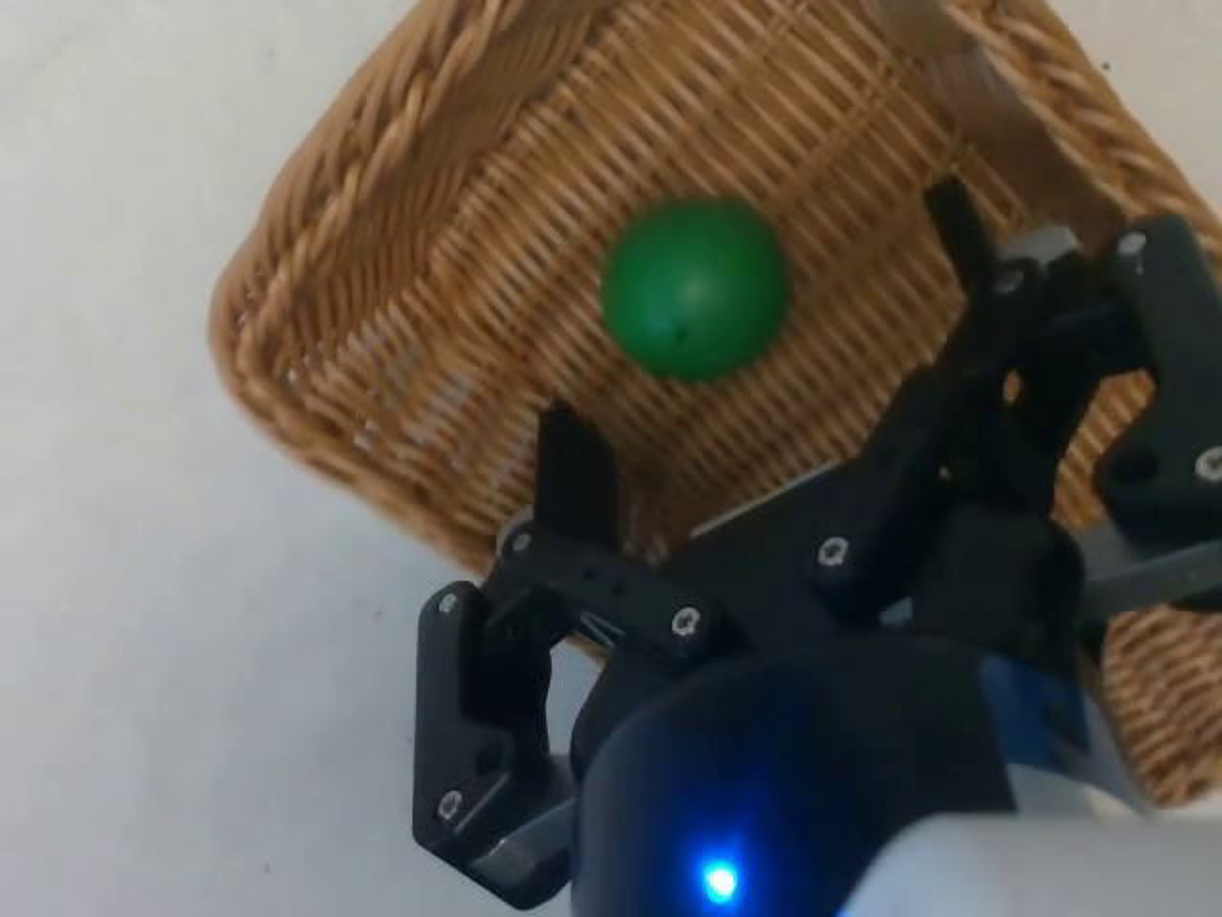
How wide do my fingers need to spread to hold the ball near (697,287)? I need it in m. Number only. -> 0.045
